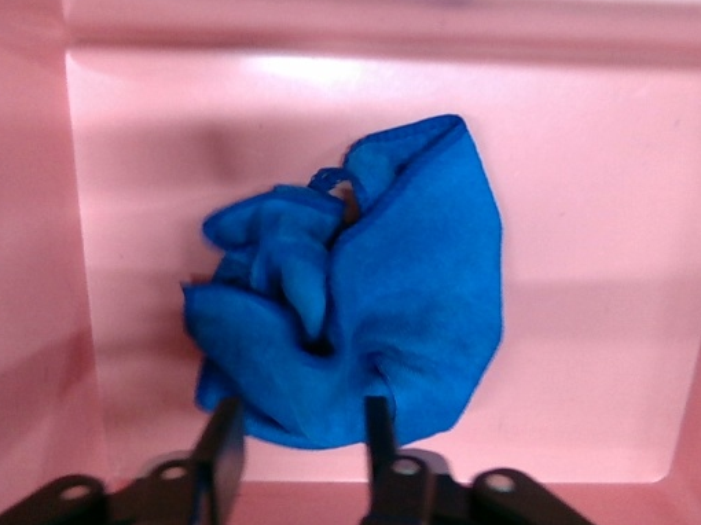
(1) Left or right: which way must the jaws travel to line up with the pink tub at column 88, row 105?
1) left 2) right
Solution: 1) left
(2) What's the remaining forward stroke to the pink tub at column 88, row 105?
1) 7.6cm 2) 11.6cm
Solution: 1) 7.6cm
